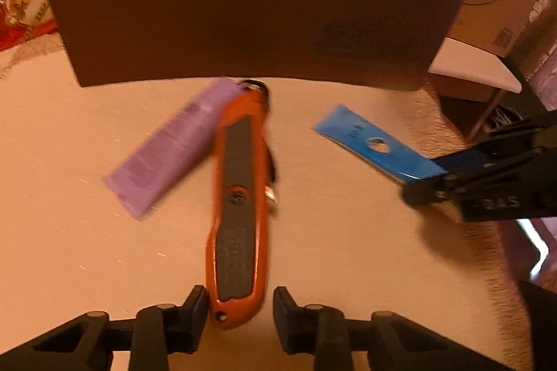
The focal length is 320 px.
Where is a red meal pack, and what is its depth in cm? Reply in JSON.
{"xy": [17, 12], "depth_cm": 27.3}
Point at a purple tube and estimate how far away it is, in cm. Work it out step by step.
Location: (164, 158)
Endpoints: (120, 200), (240, 87)
Apparent span = √((240 - 120)² + (200 - 87)²) = 165 px
True span ≈ 11.2 cm
Depth = focal length · true span / apparent span = 320 · 11.2 / 165 = 21.7 cm
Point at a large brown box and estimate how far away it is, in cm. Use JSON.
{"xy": [186, 13], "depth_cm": 20.4}
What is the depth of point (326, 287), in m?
0.187
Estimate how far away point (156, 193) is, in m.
0.202
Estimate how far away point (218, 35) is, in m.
0.226
